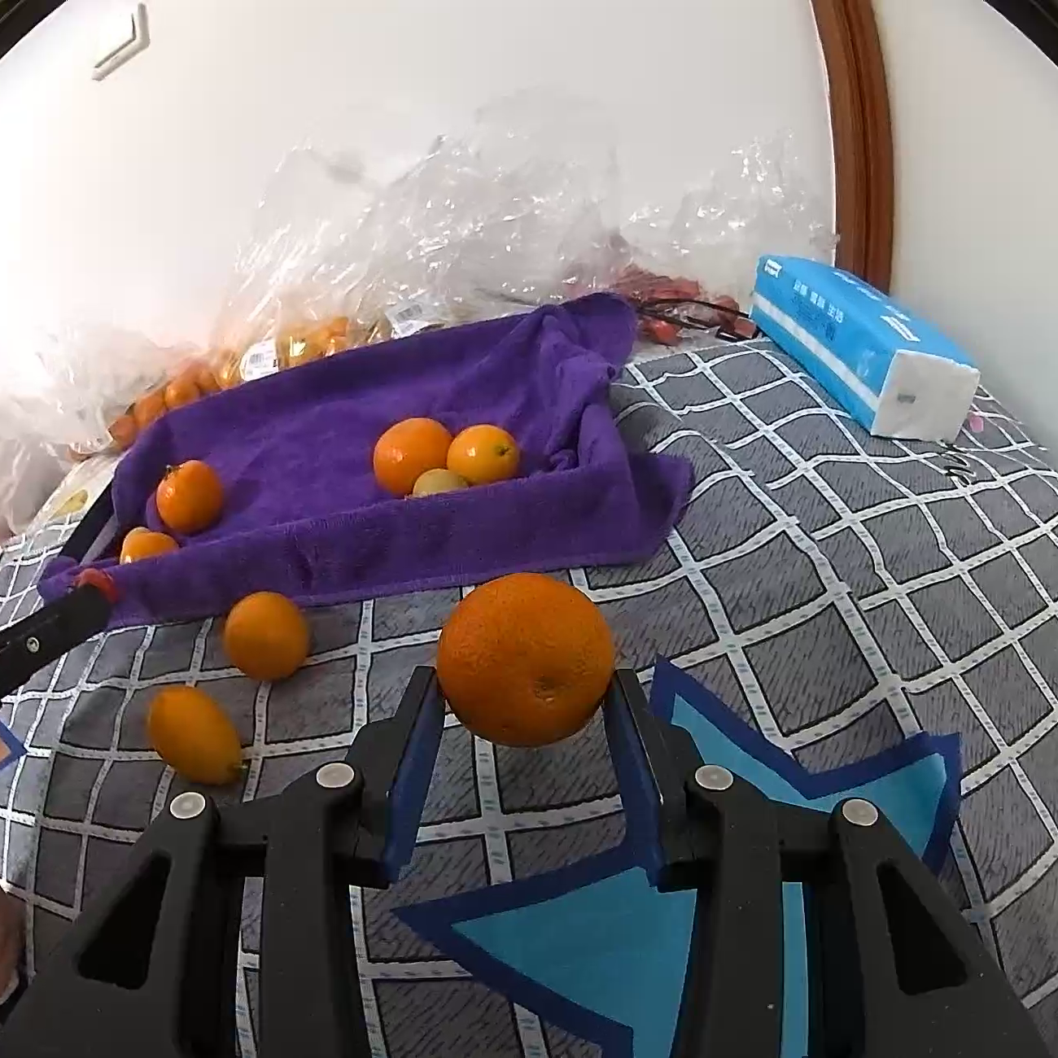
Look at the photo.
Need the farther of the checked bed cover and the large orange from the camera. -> checked bed cover
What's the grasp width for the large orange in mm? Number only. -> 39
